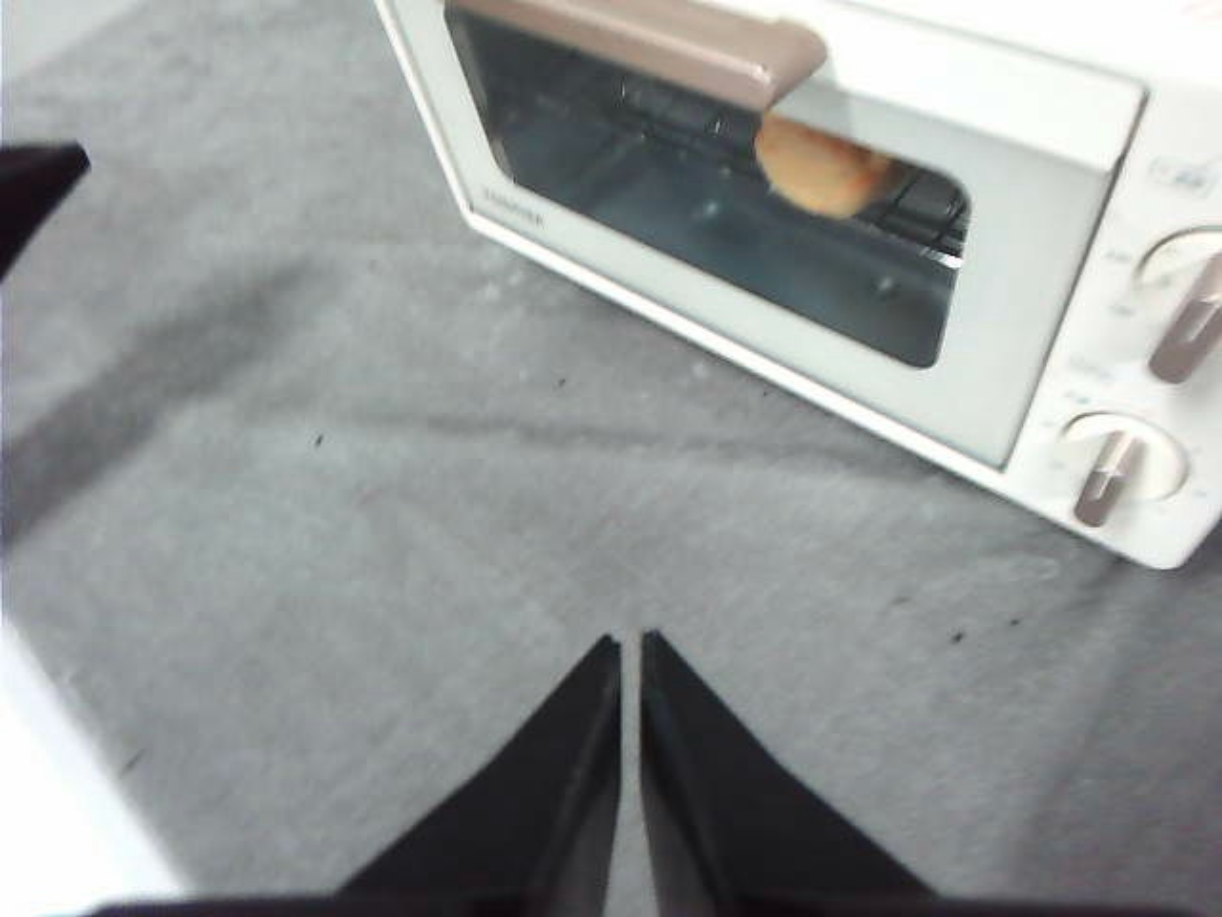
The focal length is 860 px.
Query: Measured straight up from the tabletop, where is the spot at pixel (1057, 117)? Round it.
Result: 7 inches
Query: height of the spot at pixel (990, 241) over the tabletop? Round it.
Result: 6 inches
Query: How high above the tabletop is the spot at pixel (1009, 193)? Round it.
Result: 6 inches
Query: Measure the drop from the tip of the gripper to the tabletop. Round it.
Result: 8 inches
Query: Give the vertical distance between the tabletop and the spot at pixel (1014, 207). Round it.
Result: 6 inches
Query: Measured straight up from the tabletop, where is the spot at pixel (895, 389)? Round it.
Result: 2 inches
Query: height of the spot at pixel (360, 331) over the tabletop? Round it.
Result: 0 inches
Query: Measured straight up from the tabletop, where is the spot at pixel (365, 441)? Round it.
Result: 0 inches
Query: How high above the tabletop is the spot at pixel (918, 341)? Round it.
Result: 3 inches
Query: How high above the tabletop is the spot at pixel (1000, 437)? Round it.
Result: 2 inches
